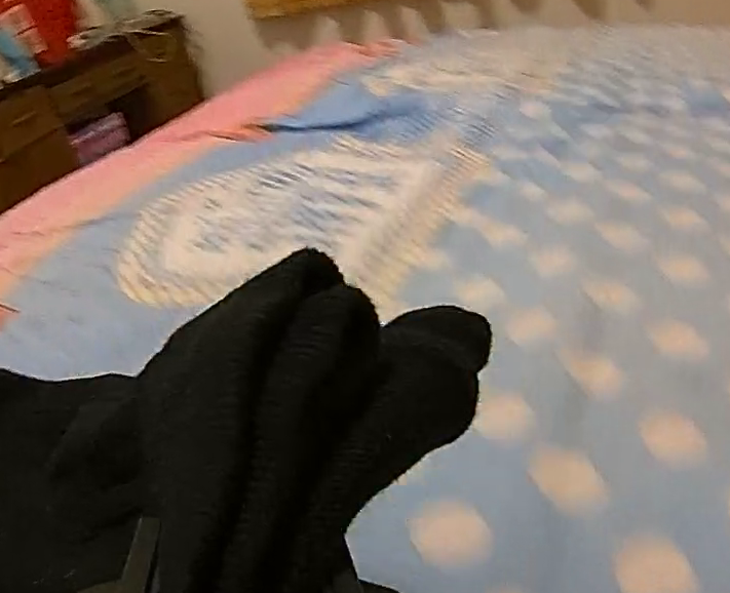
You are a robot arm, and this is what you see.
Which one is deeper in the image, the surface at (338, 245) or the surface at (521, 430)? the surface at (338, 245)
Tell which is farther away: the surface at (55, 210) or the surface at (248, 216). the surface at (55, 210)
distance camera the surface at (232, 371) approx. 4.4 in
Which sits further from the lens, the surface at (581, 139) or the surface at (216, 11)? the surface at (216, 11)
